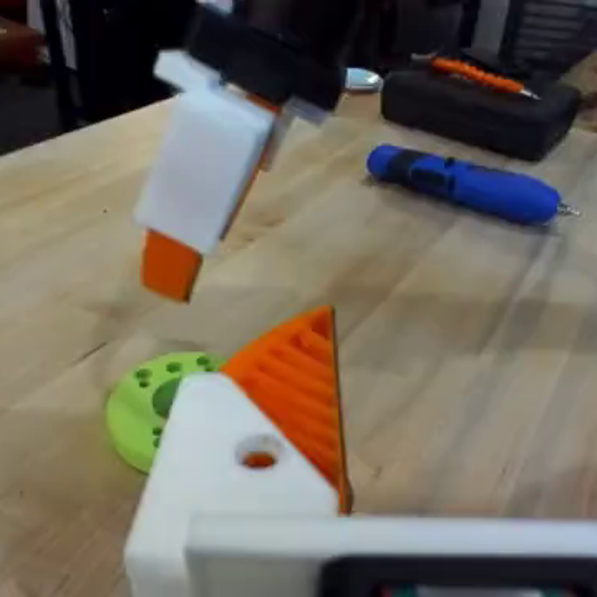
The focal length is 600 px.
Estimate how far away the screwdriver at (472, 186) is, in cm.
64.7
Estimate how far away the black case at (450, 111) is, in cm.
78.5
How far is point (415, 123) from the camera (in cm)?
81.5
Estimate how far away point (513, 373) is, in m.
0.435
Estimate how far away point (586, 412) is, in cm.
41.0
